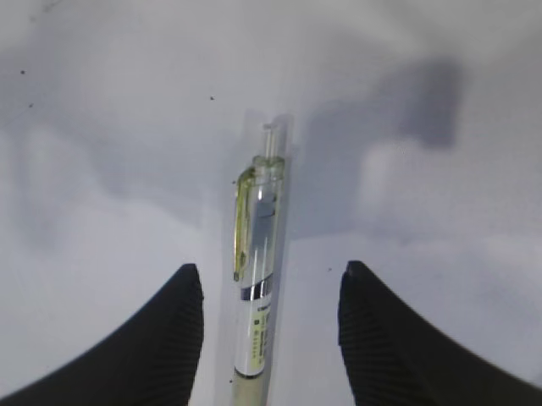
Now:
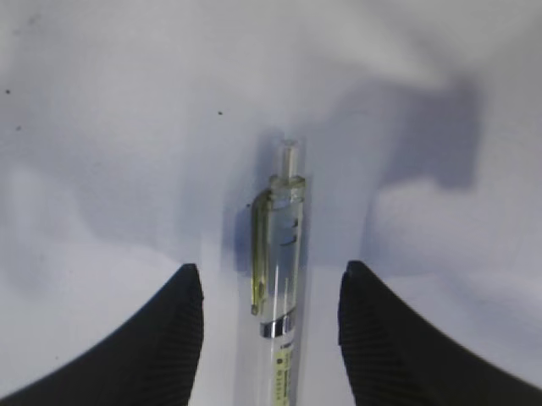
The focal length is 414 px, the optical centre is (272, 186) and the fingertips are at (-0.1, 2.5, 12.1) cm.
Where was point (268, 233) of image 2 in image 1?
[250, 206]
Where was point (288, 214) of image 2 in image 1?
[268, 190]
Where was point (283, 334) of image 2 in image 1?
[260, 297]
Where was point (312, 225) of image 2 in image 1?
[291, 198]
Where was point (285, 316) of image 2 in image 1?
[263, 281]
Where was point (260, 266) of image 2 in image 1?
[242, 237]
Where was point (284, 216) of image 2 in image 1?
[264, 192]
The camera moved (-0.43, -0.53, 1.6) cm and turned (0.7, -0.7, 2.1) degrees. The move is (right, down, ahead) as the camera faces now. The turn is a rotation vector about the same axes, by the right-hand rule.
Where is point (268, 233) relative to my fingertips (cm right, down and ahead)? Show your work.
In image 1: (250, 206)
Lens distortion: small
Corrected for the turn = (250, 206) rotated by (-0.7, 0.7, -2.1) degrees = (256, 212)
Disparity in y = 212 - 233 = -21 px
Pixels from centre = 212 - 186 = 26 px
Depth = (focal length · move down - pixels from centre · move ahead) / disparity = (414 · (-0.53) - 26 · 1.6) / (-21) = (-219.42 - 41.6) / (-21) = -261.02 / (-21) = 12.4 cm
Right of the camera = (x - centre x) · depth / focal length = (268 - 272) · 12.4 / 414 = -0.1 cm
Down from the camera = (y - centre y) · depth / focal length = (233 - 186) · 12.4 / 414 = 1.4 cm
From the fingertips = (right, down, depth) - fingertips = (-0.1, 1.4, 12.4) - (-0.1, 2.5, 12.1) = (0.0, -1.1, 0.3) cm
Between the fingers? maybe
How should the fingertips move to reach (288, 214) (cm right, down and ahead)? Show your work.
In image 1: (268, 190)
Lens distortion: small
Corrected for the turn = (268, 190) rotated by (-0.7, 0.7, -2.1) degrees = (273, 195)
Disparity in y = 195 - 214 = -19 px
Pixels from centre = 195 - 186 = 9 px
Depth = (focal length · move down - pixels from centre · move ahead) / disparity = (414 · (-0.53) - 9 · 1.6) / (-19) = (-219.42 - 14.4) / (-19) = -233.82 / (-19) = 12.3 cm
Right of the camera = (x - centre x) · depth / focal length = (288 - 272) · 12.3 / 414 = 0.5 cm
Down from the camera = (y - centre y) · depth / focal length = (214 - 186) · 12.3 / 414 = 0.8 cm
From the fingertips = (right, down, depth) - fingertips = (0.5, 0.8, 12.3) - (-0.1, 2.5, 12.1) = (0.6, -1.7, 0.2) cm
Between the fingers? maybe
